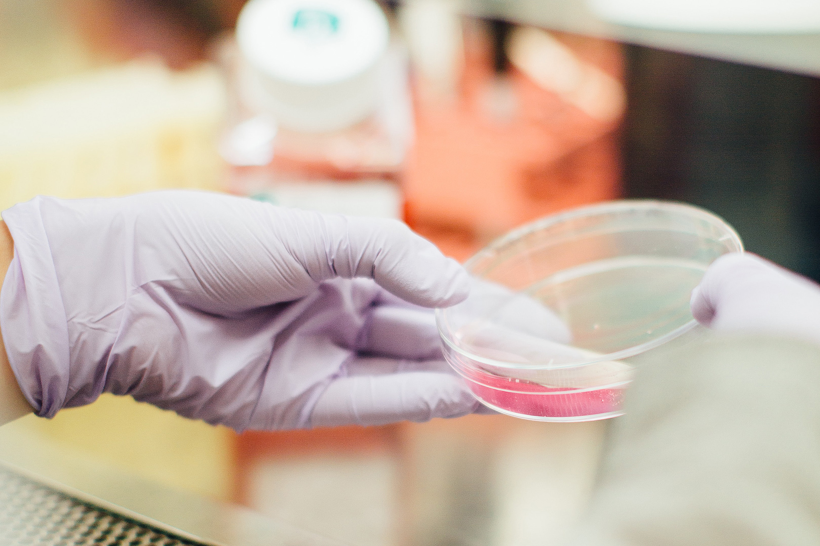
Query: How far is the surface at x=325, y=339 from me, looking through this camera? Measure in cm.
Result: 20.4cm
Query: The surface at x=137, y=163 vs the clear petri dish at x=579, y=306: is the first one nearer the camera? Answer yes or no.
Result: no
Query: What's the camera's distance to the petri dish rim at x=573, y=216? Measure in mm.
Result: 233mm
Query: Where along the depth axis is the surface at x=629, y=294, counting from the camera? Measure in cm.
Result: 22.7cm
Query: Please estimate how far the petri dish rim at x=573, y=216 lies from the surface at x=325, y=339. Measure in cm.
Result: 9.3cm
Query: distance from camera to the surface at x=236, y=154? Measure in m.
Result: 0.302m
